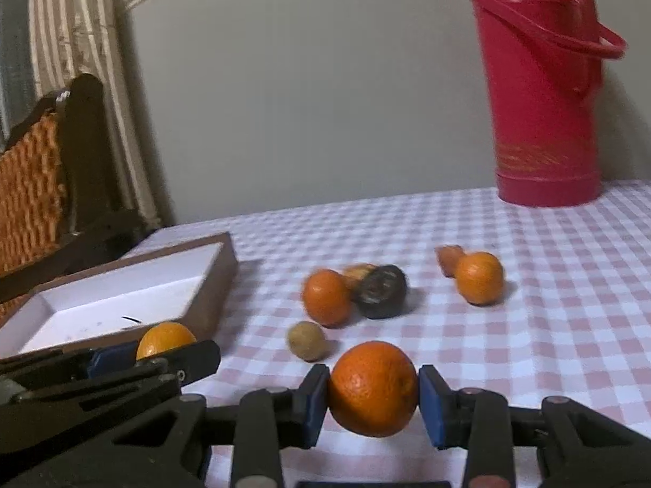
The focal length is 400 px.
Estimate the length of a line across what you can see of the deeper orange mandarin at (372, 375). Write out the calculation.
Real span: about 3.3 cm
Edges: (372, 341), (372, 437)
Span in pixels = 437 - 341 = 96 px
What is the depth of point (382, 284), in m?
0.288
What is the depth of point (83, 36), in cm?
57.6
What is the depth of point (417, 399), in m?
0.130
